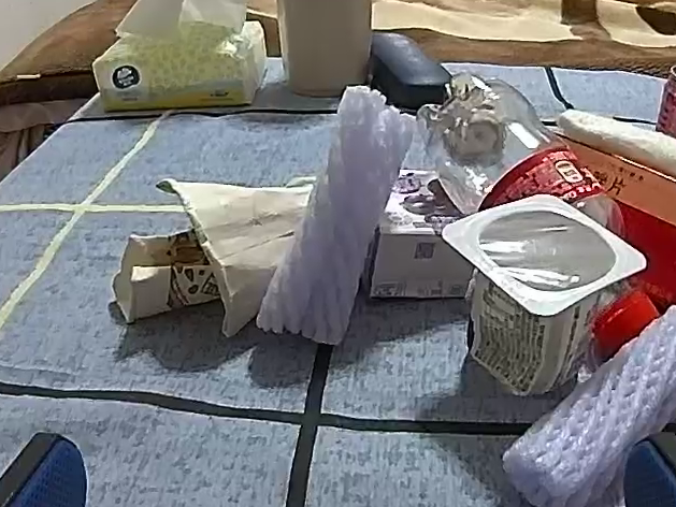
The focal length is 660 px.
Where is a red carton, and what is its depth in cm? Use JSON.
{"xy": [646, 205], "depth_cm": 30.8}
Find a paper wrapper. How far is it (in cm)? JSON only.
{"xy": [214, 242], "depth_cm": 27.7}
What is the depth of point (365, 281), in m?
0.312
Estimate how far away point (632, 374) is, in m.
0.225
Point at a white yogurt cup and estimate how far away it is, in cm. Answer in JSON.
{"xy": [538, 297], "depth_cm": 22.3}
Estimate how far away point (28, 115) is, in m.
0.785
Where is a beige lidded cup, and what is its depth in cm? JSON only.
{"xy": [324, 12], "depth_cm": 51.1}
